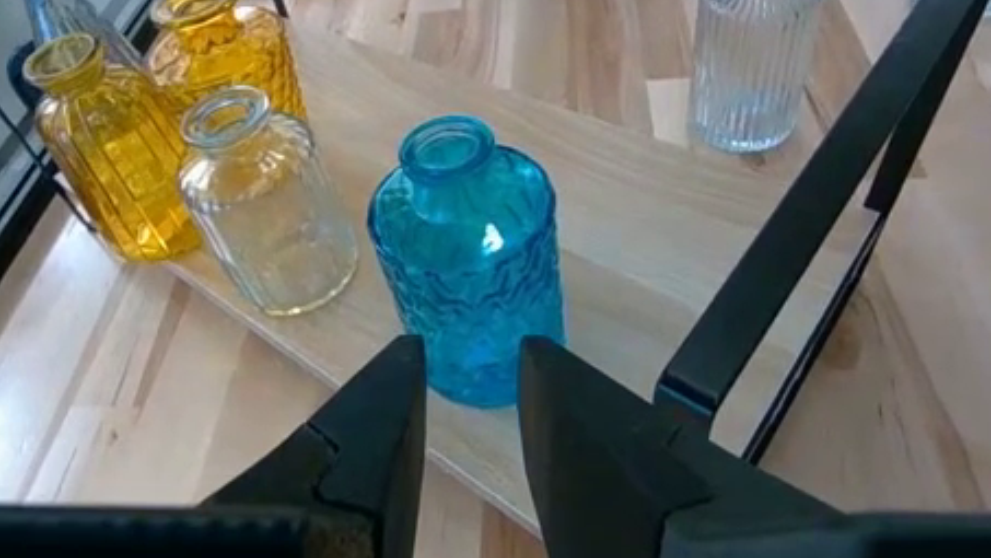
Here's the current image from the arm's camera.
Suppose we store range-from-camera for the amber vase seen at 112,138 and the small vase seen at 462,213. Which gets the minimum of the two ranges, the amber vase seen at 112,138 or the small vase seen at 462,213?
the small vase

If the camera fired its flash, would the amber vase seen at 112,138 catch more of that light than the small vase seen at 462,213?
no

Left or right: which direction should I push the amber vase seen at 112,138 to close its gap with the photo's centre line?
right

